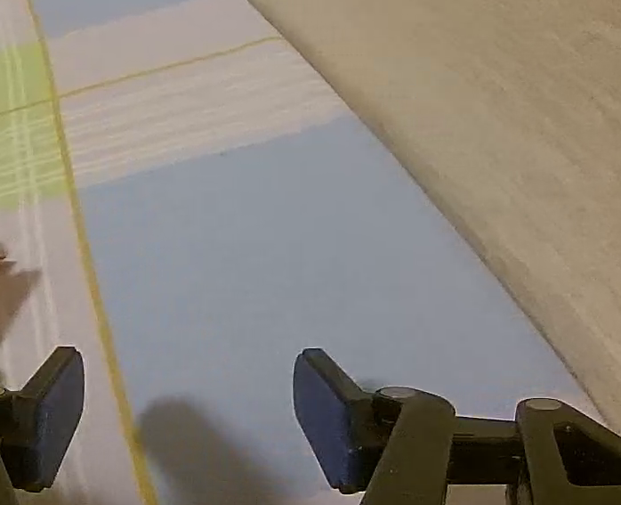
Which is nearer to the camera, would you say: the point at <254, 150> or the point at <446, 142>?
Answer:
point at <446, 142>
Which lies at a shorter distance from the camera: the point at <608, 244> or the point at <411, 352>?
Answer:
point at <608, 244>
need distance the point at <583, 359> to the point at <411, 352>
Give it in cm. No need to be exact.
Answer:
5
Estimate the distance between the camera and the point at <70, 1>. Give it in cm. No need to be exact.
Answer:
38
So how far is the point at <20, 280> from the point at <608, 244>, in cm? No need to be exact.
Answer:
19
